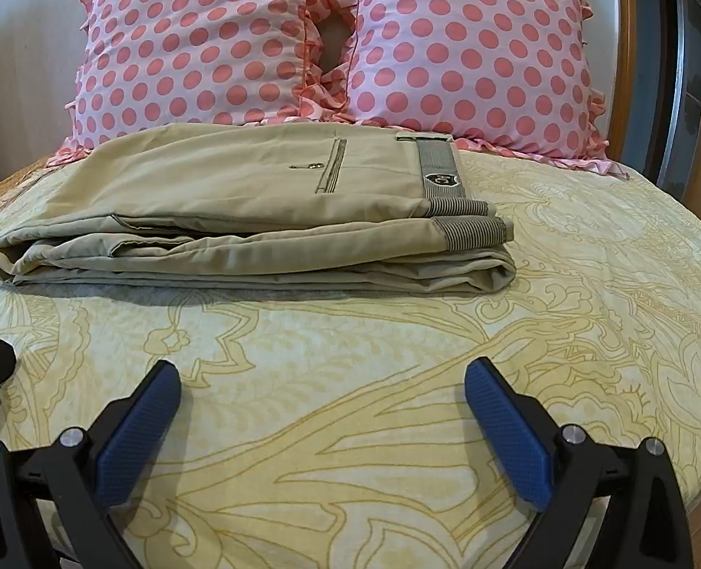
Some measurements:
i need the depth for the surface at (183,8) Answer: 12.9 inches
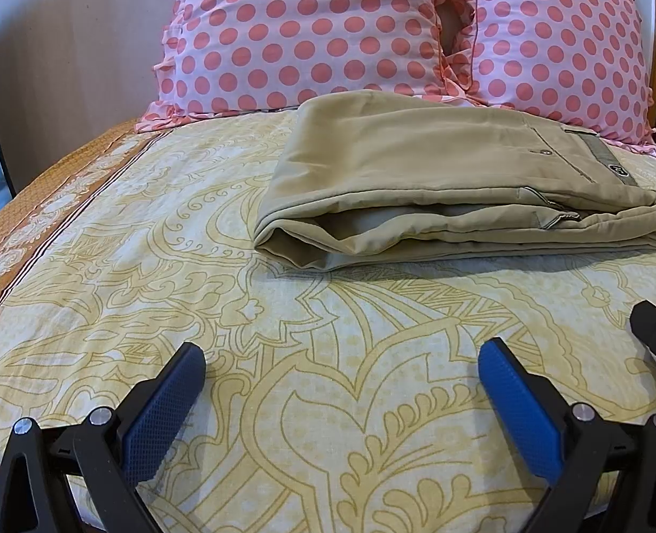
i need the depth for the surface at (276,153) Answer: 10.6 inches
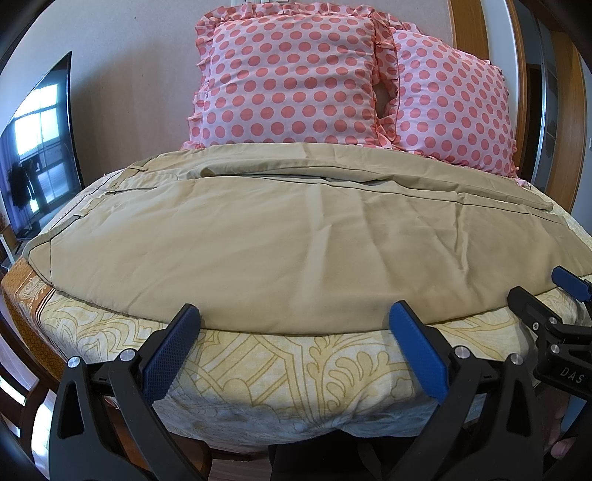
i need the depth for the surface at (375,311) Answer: 4.5 inches
